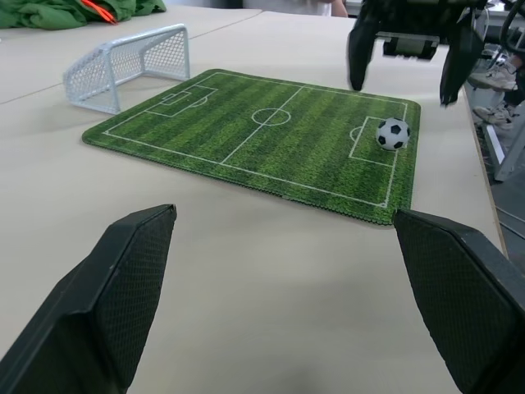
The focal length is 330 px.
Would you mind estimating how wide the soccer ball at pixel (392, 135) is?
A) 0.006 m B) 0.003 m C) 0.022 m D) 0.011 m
C) 0.022 m
